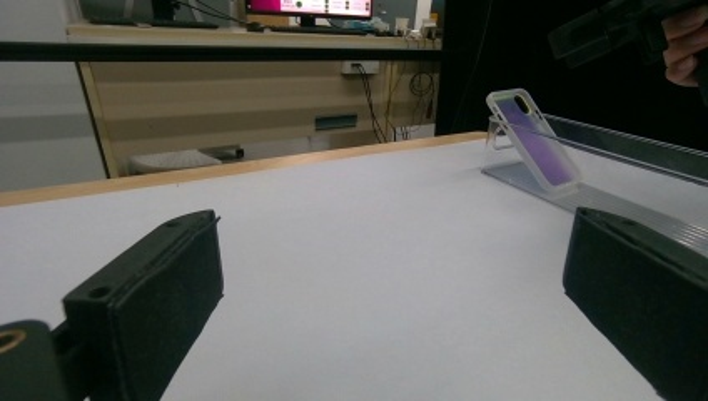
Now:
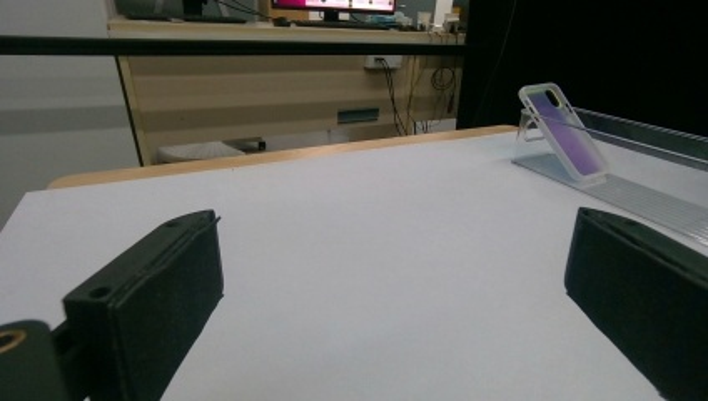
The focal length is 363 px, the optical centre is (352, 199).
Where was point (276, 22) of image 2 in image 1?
[249, 27]
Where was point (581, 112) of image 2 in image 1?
[552, 119]
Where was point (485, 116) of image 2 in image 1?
[463, 121]
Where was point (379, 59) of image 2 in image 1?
[356, 64]
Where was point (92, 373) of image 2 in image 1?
on the gripper
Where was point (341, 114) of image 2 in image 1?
[318, 121]
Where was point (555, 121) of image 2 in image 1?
[524, 128]
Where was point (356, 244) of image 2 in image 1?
[301, 271]
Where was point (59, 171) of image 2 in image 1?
[16, 183]
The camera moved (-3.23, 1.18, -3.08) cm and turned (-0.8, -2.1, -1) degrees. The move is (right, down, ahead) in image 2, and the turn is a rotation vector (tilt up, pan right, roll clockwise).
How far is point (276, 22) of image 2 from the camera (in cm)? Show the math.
Same point in image 1: (249, 27)
Lens distortion: small
Corrected for the turn = (249, 27) rotated by (0.8, 2.1, 1) degrees = (266, 21)
Shift in x = 266 − 276 = -10 px
Pixels from centre = 266 − 352 = -86 px
Depth = (focal length × move right − pixels from centre × move ahead) ÷ shift = (363 × (-3.23) − (-86) × (-3.08)) ÷ (-10) = (-1172.49 − 264.88) ÷ (-10) = -1437.37 ÷ (-10) = 143.7 cm
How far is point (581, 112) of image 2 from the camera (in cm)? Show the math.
Same point in image 1: (552, 119)
Lens distortion: small
Corrected for the turn = (552, 119) rotated by (0.8, 2.1, 1) degrees = (572, 116)
Shift in x = 572 − 581 = -9 px, too small to triangulate
Depth ≈ 48.6 cm
